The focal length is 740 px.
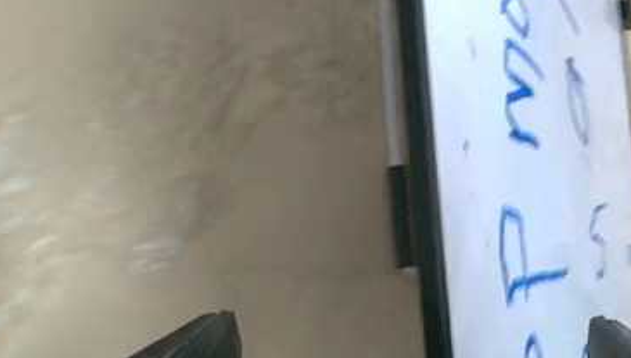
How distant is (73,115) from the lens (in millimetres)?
330

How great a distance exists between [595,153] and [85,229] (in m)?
0.220

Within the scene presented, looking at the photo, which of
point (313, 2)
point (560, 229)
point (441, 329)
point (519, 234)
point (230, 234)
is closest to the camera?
point (441, 329)

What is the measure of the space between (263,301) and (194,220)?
0.048 metres

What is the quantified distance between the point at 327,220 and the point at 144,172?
3.39 inches

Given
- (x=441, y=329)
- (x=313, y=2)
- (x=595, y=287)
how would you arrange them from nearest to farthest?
(x=441, y=329)
(x=595, y=287)
(x=313, y=2)

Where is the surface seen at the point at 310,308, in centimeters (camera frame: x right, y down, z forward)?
(-0.1, 6.1, 35.3)

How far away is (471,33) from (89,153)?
0.187m

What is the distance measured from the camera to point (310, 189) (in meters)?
0.364

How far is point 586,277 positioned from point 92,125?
0.700ft

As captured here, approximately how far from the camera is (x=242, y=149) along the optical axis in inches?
13.96

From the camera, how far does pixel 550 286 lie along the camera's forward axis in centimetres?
23.7

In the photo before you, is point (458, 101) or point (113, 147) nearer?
point (458, 101)

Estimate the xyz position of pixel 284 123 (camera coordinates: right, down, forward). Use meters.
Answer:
(-0.013, -0.026, 0.364)

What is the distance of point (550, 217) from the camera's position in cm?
24.7

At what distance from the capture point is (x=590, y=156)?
12.17 inches

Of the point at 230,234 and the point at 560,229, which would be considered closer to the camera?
the point at 560,229

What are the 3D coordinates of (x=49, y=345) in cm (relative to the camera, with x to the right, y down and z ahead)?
(-10.2, 6.6, 31.0)

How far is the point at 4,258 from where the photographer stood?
310 millimetres

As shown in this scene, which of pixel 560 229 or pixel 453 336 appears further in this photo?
pixel 560 229

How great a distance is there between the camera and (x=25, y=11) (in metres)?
0.330

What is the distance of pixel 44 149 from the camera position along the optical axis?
323 mm

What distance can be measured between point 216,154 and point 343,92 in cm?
7.3
